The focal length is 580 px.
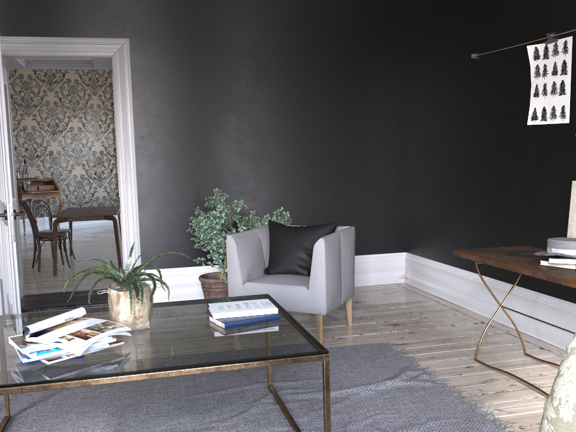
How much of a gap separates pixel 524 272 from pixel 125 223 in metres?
3.73

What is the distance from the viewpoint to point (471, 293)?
198 inches

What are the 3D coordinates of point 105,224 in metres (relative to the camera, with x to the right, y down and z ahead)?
(-4.44, 0.21, 13.91)

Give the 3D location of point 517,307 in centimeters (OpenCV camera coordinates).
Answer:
(174, 70, 444)

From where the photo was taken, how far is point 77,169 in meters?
13.3

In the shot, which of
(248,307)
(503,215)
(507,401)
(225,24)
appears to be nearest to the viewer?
(248,307)

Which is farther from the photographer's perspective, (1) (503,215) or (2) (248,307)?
(1) (503,215)

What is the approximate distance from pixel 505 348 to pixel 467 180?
162 cm

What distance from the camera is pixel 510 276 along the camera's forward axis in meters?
4.54

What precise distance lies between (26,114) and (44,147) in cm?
79

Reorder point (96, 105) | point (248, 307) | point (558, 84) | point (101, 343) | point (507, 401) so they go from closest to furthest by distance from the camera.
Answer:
1. point (101, 343)
2. point (248, 307)
3. point (507, 401)
4. point (558, 84)
5. point (96, 105)

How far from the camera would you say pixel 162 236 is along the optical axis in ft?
18.4

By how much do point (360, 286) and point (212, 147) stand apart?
83.8 inches

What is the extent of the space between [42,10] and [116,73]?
2.75ft

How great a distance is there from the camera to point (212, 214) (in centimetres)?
483

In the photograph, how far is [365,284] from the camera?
20.2 ft

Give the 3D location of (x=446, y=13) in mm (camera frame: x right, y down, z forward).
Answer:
(1428, -1818, 5256)

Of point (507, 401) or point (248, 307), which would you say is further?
point (507, 401)

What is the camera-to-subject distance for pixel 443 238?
216 inches

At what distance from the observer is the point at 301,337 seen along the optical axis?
2445mm

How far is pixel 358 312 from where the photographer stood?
5061 mm

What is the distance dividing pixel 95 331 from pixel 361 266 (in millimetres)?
4165

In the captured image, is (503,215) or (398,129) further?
(398,129)
